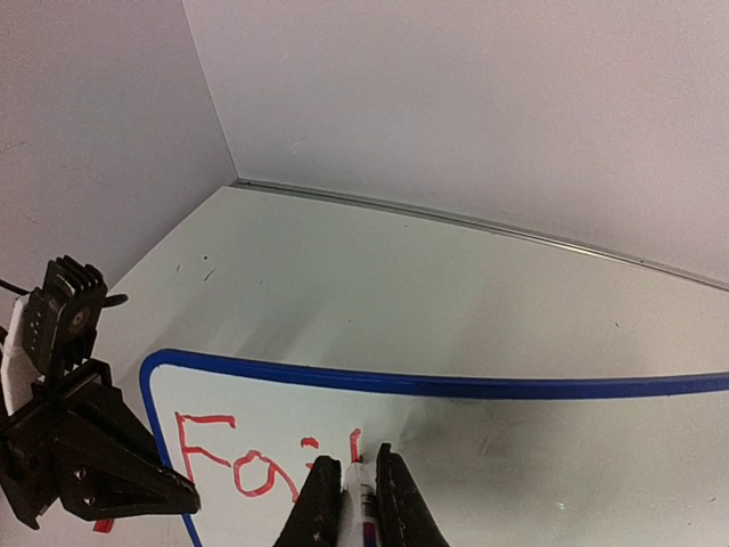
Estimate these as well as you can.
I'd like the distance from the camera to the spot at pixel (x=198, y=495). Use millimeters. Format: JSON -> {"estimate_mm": 163}
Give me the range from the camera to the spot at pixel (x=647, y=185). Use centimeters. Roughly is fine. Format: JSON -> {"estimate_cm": 36}
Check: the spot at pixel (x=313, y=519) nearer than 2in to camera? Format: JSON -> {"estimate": false}
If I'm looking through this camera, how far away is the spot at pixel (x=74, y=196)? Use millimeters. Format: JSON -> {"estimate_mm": 442}
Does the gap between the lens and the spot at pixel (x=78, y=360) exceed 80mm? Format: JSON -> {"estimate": true}
